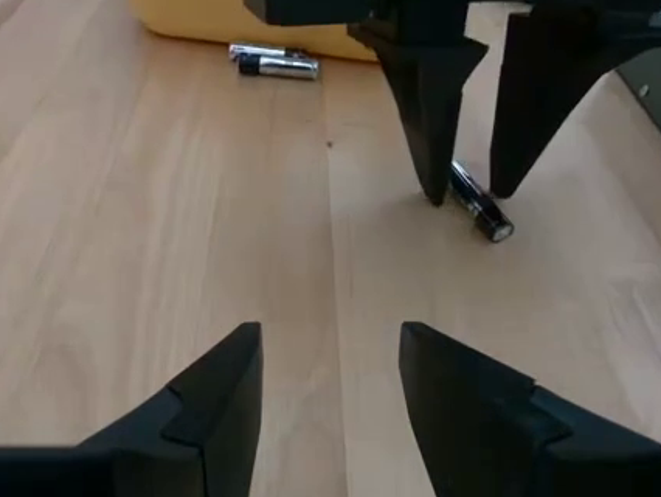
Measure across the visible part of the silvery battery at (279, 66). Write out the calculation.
Physical size ≈ 4.3 cm
Edge pixels: (237, 64), (318, 69)
Apparent size = √((318 - 237)² + (69 - 64)²) = 81 px
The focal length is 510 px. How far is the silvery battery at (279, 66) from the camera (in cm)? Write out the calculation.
Distance from the camera = focal length × physical size / apparent size = 510 × 4.3 / 81 = 27.1 cm
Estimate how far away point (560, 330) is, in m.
0.174
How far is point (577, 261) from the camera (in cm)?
19.7
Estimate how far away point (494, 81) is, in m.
0.289
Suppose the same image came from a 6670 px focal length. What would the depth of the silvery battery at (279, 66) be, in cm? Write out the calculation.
Distance from the camera = focal length × physical size / apparent size = 6670 × 4.3 / 81 = 354.1 cm
